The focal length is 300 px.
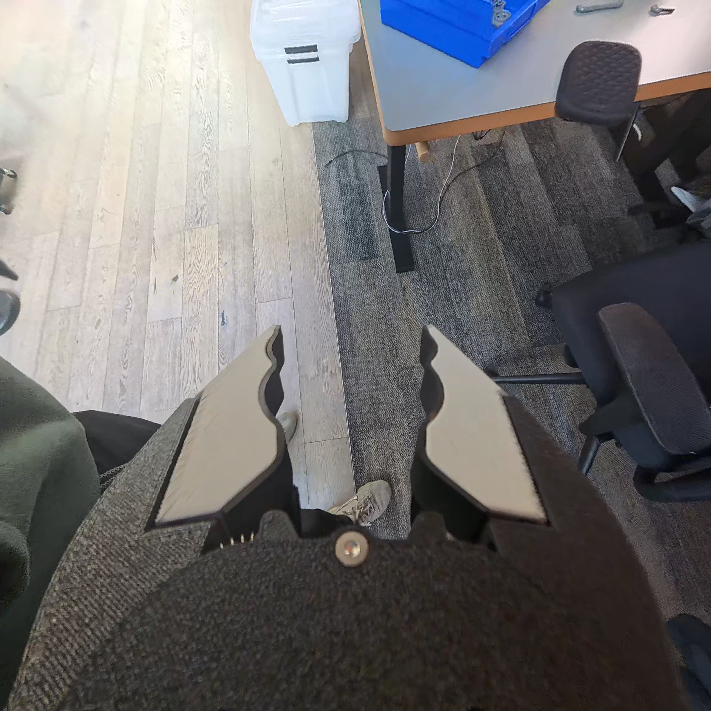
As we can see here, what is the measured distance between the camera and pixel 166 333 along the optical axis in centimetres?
128.4

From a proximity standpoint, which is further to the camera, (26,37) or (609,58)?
(26,37)

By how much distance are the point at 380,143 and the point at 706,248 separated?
1.31 metres

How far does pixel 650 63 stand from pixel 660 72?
29 millimetres

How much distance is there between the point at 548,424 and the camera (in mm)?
1044

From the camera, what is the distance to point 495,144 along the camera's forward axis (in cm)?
139.3

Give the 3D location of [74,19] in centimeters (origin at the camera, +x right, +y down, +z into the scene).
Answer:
(-191.2, -228.7, 202.8)

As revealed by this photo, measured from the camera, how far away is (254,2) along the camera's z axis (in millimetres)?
1190

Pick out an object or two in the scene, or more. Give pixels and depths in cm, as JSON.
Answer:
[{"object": "blue bin", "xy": [461, 23], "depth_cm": 55.9}, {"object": "white tub", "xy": [304, 65], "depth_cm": 124.9}, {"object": "tabletop", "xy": [442, 84], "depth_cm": 60.3}, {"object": "office chair", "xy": [654, 384], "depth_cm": 45.8}, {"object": "floor", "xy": [154, 192], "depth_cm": 151.4}]

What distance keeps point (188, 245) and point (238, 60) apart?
1.24 m

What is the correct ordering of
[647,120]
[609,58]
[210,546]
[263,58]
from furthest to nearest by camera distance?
1. [647,120]
2. [263,58]
3. [609,58]
4. [210,546]

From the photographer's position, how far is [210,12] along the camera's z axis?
1.89 m

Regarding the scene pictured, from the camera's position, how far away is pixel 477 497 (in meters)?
0.06

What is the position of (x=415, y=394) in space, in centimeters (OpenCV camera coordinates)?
(22.4, 14.5, 111.6)

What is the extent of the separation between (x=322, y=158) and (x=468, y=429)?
5.634 ft

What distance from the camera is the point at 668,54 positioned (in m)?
0.56

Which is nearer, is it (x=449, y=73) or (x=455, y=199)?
(x=449, y=73)

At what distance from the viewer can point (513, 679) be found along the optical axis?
0.127 feet
